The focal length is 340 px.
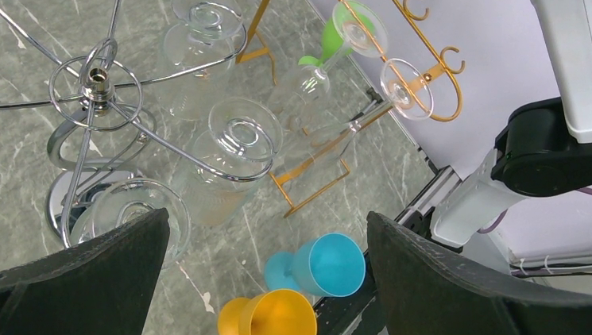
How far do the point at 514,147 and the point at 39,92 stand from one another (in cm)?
64.6

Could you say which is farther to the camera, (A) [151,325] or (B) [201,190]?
(A) [151,325]

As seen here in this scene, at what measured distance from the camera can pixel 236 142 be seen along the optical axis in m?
0.242

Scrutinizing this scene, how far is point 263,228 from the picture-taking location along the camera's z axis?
0.592 metres

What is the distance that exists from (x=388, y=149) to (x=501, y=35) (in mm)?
304

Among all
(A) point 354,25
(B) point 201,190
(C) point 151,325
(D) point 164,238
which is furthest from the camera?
(C) point 151,325

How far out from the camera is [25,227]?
43.5cm

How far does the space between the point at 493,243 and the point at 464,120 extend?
12.37 inches

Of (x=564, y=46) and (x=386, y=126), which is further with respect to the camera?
(x=386, y=126)

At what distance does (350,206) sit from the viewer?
0.695 metres

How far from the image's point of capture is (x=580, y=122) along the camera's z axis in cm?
32.3

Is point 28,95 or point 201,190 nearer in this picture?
point 201,190

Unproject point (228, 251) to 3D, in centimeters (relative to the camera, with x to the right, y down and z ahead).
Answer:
(-11.0, 13.6, 54.9)

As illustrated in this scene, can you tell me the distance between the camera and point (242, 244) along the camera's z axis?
565 millimetres

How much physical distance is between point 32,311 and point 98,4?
27.14 inches

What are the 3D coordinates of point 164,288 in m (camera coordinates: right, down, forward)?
(-0.193, 0.177, 0.486)

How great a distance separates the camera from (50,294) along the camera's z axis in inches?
2.77

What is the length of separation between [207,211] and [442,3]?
668mm

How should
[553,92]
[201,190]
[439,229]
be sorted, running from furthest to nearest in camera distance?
[553,92], [439,229], [201,190]

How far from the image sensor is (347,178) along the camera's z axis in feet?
2.355

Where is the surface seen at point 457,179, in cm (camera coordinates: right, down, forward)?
(40.4, 3.2, 87.7)

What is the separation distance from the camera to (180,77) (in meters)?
0.286
